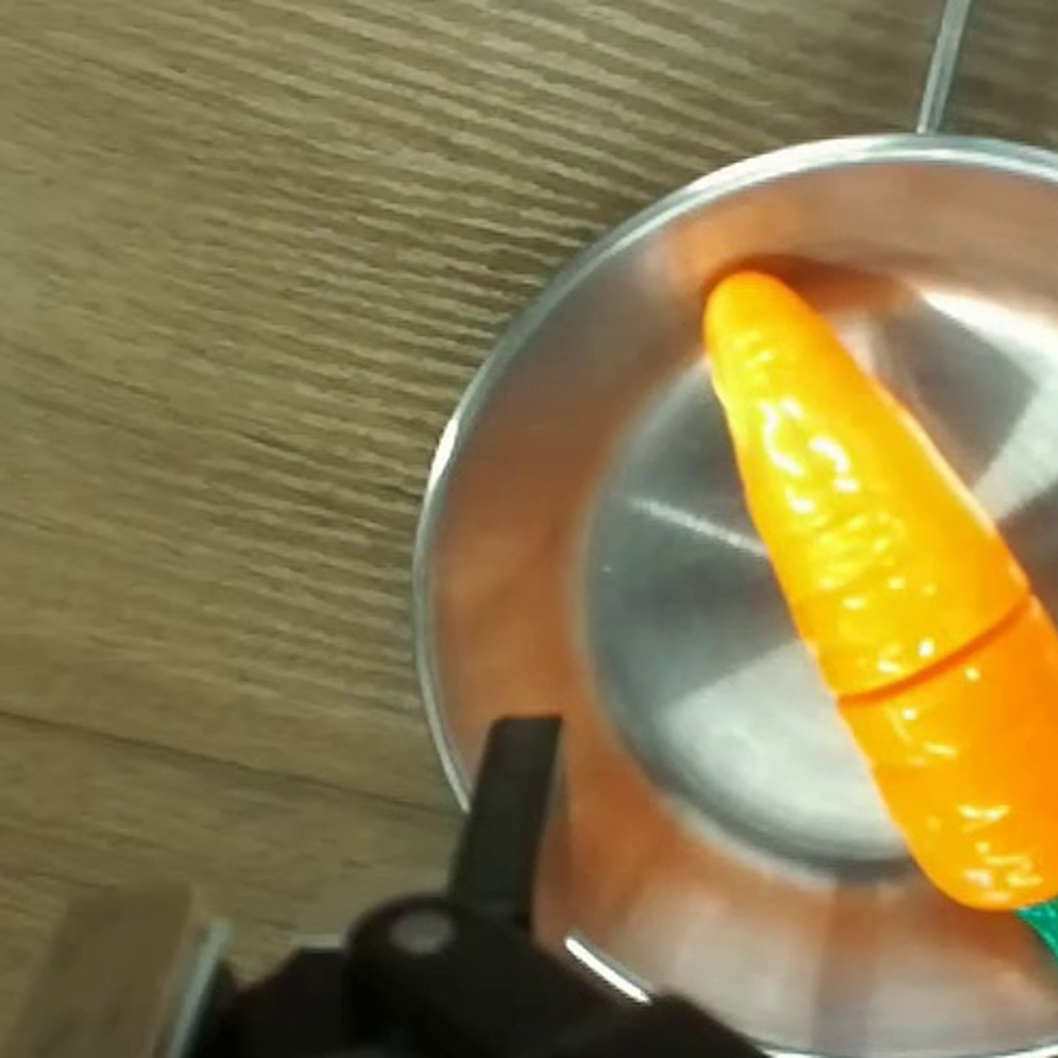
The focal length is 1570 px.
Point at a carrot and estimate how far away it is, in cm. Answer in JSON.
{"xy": [988, 742], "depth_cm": 21.6}
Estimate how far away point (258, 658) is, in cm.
26.1
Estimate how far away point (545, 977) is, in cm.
11.0
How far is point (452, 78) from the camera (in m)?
0.230
